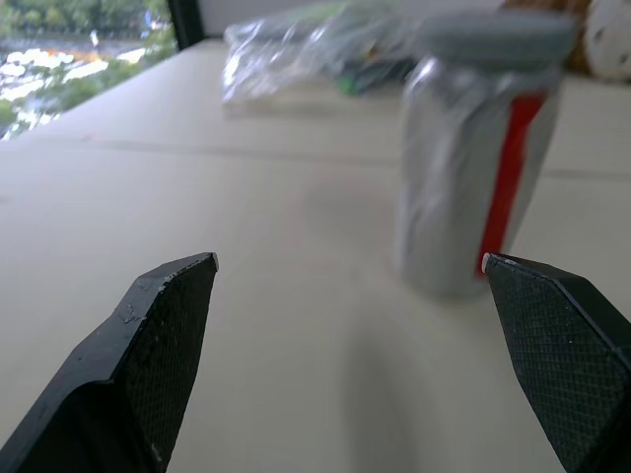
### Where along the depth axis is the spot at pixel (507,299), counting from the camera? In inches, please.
3.5

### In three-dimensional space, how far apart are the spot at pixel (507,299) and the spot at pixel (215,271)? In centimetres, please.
7.2

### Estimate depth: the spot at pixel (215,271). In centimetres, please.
10.3

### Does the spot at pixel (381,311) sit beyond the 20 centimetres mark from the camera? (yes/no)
No.

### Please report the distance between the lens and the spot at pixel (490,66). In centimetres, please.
11.9

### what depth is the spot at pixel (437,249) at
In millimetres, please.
156

